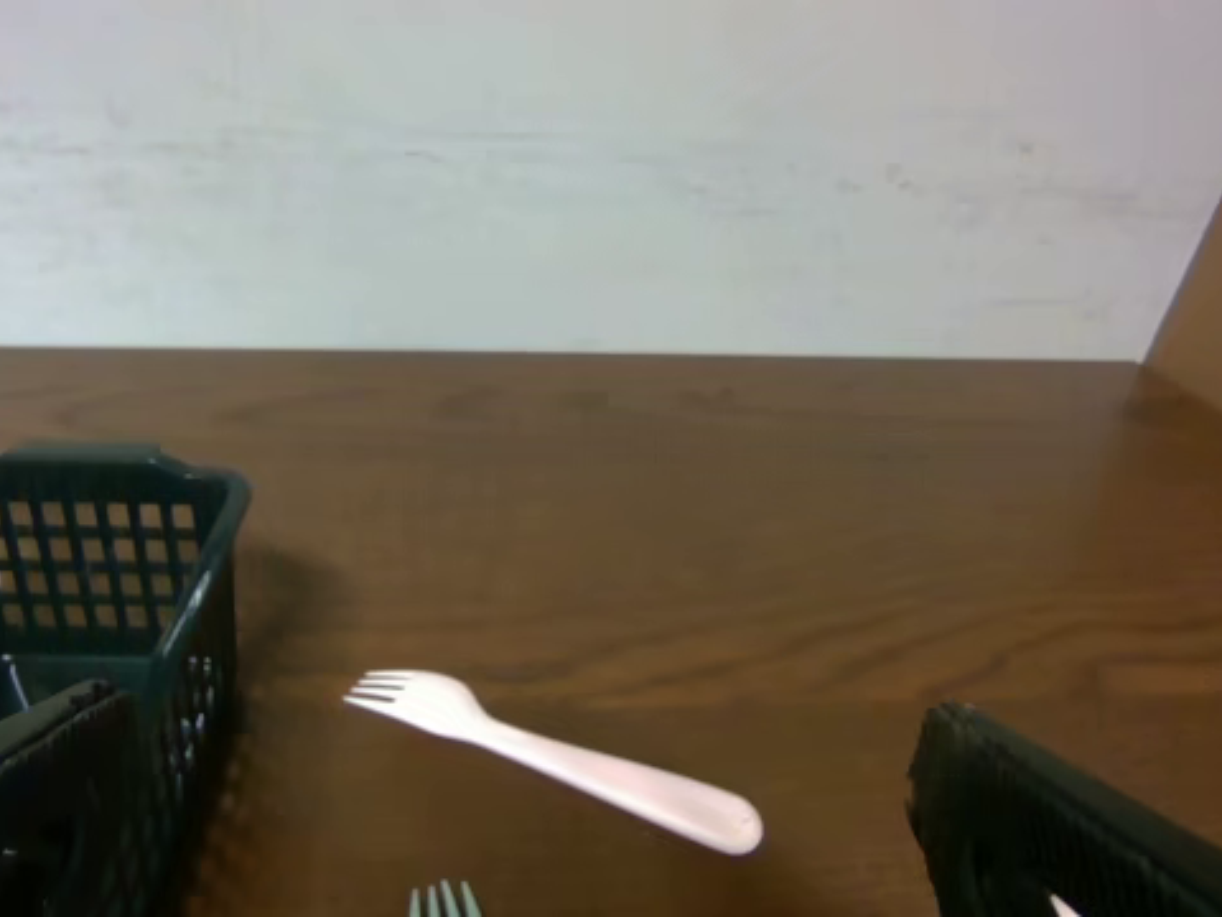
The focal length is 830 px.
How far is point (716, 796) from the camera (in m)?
0.289
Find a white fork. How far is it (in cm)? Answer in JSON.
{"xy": [421, 699], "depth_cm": 32.2}
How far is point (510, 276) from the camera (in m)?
0.587
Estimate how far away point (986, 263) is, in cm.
60.2
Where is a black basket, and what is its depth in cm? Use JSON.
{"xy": [21, 574], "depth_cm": 31.5}
